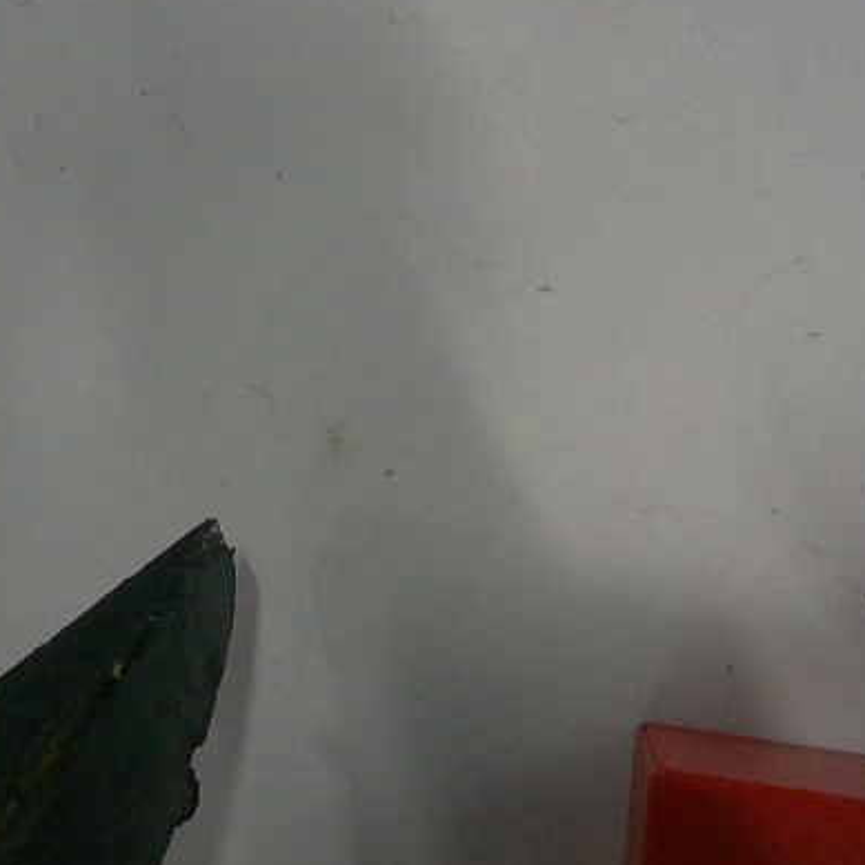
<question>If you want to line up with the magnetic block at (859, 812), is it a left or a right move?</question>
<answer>Right</answer>
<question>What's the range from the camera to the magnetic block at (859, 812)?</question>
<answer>Around 0.070 m</answer>
